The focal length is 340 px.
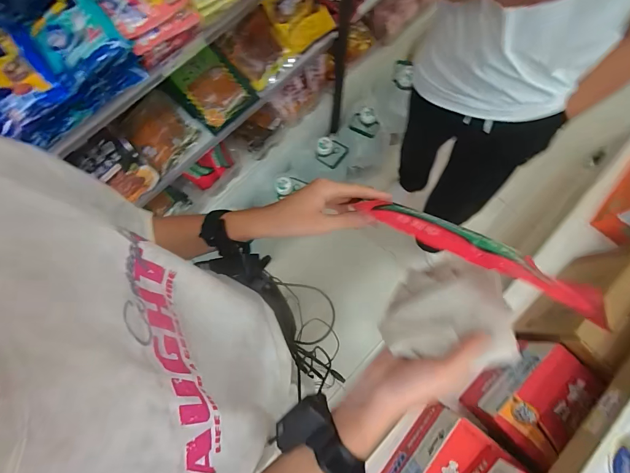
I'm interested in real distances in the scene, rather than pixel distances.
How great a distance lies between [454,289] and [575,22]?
0.60 m

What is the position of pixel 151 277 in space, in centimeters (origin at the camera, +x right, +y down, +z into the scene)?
(-15.8, 4.0, 33.0)

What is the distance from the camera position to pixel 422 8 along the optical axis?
1.32m

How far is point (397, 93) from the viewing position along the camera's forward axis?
1434 millimetres

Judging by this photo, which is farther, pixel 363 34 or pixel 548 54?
pixel 363 34

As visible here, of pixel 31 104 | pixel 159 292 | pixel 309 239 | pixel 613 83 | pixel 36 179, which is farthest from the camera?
pixel 309 239

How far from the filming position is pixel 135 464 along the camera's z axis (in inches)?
8.92

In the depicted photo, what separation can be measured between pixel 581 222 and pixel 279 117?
3.833 ft

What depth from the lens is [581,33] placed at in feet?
2.06

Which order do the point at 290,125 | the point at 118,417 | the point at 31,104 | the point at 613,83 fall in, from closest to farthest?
the point at 118,417
the point at 31,104
the point at 613,83
the point at 290,125

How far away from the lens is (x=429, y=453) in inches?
33.21

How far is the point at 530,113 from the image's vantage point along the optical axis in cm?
78.7

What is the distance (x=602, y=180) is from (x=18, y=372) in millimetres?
1661

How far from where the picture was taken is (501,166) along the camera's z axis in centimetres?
109.5

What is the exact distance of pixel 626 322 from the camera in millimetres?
815

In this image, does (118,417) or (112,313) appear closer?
(118,417)

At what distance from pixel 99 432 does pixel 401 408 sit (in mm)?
254

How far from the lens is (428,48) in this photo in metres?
0.87

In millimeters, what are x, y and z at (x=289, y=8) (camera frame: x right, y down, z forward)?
(-76, -681, 1020)

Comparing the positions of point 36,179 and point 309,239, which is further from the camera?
point 309,239

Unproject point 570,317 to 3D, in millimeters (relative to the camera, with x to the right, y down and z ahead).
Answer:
(710, 226, 947)

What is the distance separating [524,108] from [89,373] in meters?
0.92

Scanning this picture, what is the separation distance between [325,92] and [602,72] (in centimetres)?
89.4
